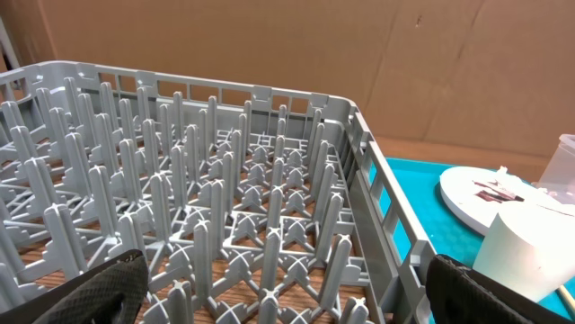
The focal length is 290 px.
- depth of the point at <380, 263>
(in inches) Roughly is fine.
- approx. 10 inches
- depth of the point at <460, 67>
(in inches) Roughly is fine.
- approx. 22 inches
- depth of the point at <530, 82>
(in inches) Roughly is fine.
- approx. 22 inches
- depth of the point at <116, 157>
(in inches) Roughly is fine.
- approx. 14 inches
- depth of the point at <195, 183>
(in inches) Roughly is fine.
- approx. 15 inches
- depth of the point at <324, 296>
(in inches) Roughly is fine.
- approx. 10 inches
